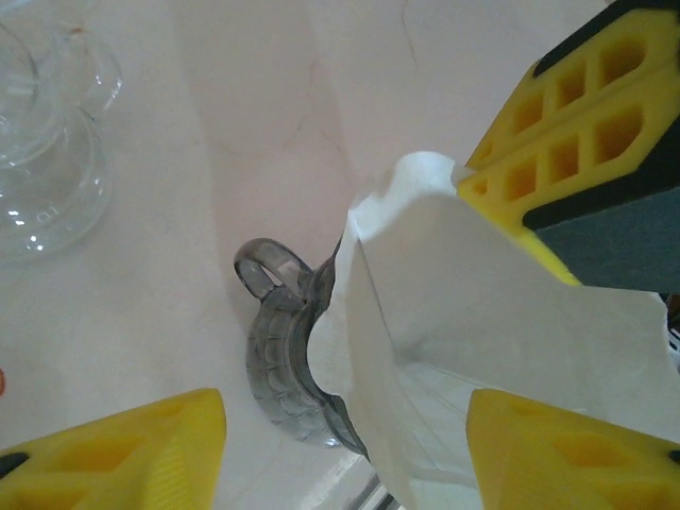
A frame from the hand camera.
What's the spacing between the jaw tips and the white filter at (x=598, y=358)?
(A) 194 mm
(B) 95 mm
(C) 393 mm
B
